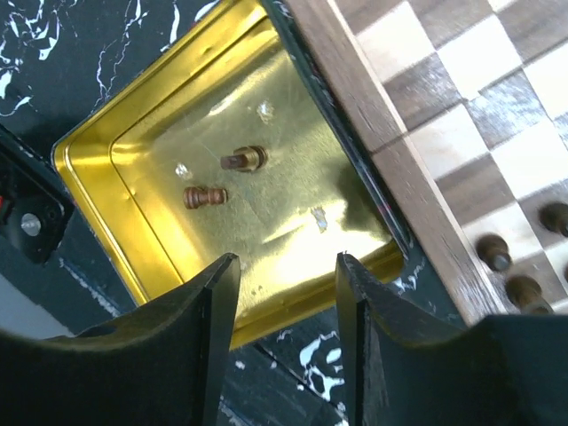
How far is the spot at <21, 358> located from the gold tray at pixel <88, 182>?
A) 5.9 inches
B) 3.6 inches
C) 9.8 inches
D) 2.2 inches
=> C
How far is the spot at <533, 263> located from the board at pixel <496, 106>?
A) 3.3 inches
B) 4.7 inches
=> A
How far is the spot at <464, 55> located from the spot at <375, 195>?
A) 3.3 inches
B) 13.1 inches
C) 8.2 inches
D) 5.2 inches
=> A
